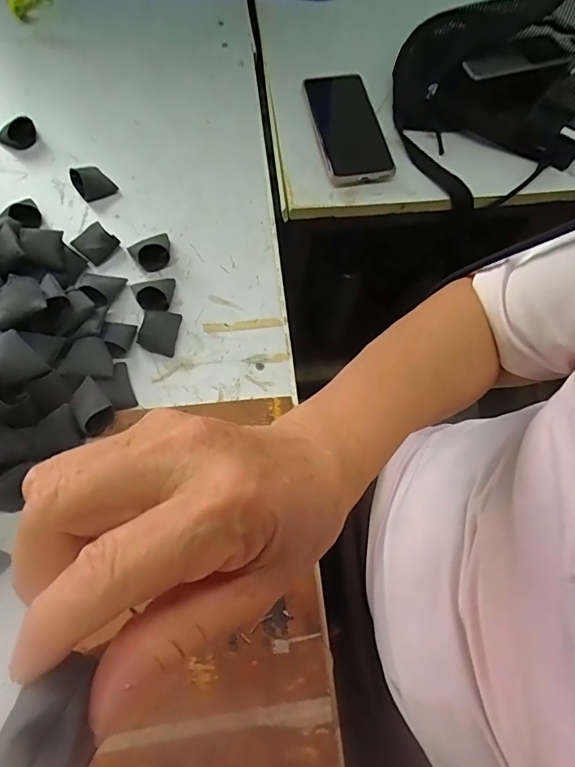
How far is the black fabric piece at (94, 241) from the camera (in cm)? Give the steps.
Opposite edges: (82, 231), (110, 256)
True size across the view: about 3.7 cm
Apparent size = sqrt((110 - 82)^2 + (256 - 231)^2) = 38 px
Focal length: about 460 px
Distance = focal length * true size / apparent size = 460 * 3.7 / 38 = 44.8 cm
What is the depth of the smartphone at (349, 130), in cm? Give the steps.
Opposite edges: (332, 76), (365, 183)
True size across the view: about 12.6 cm
Apparent size = sqrt((365 - 332)^2 + (183 - 76)^2) = 112 px
Distance = focal length * true size / apparent size = 460 * 12.6 / 112 = 51.8 cm
